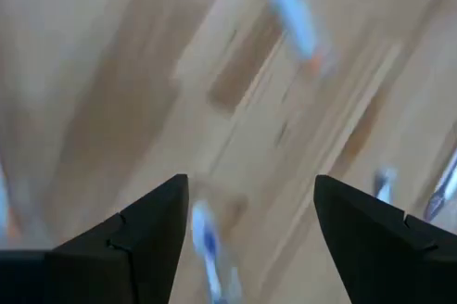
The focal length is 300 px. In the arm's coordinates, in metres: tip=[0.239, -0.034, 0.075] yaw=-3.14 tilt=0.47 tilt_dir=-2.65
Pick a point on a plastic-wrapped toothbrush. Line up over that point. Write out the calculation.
Plastic-wrapped toothbrush: pixel (221, 271)
Where the gripper would land: (190, 156)
Offset right in the image: about 0.023 m
Offset up in the image: about -0.082 m
Image right, in the arm's axes = (cos(yaw), sin(yaw)) = (cos(-3.14), sin(-3.14)) = (-1.000, -0.002)
Image up, in the arm's axes = (-sin(yaw), cos(yaw)) = (0.002, -1.000)
Move = offset right * image right + offset up * image up = 0.023 * (-1.000, -0.002) + (-0.082) * (0.002, -1.000) = (-0.023, 0.082) m
Target = tip + move = (0.239, -0.034) + (-0.023, 0.082) = (0.216, 0.048) m
Distance to move = sqrt((-0.023)^2 + 0.082^2) = 0.085 m
Lined up to begin with (within 0.02 m)? 0.085 >= 0.02, so no
